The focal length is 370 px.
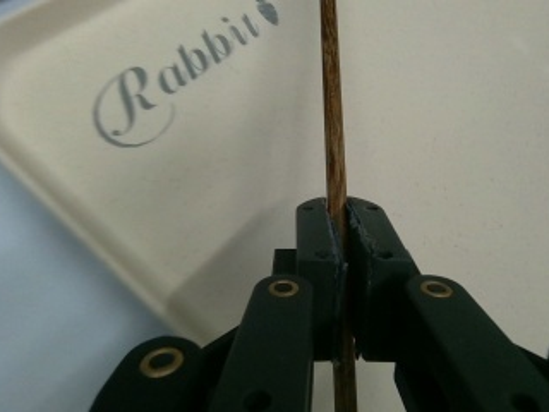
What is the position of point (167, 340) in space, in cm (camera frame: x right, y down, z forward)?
(-1.7, 2.2, 6.2)

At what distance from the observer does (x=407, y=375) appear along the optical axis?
70 millimetres

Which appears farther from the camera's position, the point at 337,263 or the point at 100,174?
the point at 100,174

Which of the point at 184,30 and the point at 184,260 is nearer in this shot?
the point at 184,260

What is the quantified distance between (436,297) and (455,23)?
18.7cm

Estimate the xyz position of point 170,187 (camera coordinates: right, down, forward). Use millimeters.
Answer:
(-38, -7, 141)

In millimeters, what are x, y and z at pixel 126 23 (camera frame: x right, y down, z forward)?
(-65, -80, 167)

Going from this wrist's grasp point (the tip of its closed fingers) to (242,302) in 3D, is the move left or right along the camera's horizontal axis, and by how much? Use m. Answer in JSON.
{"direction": "left", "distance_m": 0.029}

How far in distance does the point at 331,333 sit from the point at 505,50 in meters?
0.195

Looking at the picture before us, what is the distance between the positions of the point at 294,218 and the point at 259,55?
3.14 inches

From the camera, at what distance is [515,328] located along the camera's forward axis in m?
0.134

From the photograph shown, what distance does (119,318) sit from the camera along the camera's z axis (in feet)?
0.402

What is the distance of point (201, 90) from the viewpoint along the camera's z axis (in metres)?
0.159

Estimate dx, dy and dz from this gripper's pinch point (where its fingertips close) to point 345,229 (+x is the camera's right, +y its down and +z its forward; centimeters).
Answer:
(0.1, -0.1, -1.1)

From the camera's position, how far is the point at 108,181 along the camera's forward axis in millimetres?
139

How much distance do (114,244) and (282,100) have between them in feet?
0.290

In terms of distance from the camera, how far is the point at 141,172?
0.142 metres

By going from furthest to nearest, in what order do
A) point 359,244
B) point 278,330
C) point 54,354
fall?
point 54,354 > point 359,244 > point 278,330

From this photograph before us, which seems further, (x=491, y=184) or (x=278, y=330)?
(x=491, y=184)

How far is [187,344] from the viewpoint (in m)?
0.061

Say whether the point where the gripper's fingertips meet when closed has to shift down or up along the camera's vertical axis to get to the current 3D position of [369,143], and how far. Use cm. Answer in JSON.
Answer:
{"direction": "up", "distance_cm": 3.5}

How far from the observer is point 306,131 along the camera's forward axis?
0.157 m

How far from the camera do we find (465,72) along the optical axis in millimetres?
181

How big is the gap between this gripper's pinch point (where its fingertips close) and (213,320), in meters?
0.050

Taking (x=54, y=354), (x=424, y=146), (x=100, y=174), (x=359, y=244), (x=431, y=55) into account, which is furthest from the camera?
(x=431, y=55)

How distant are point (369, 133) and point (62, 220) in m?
0.123

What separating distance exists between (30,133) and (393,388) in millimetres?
152
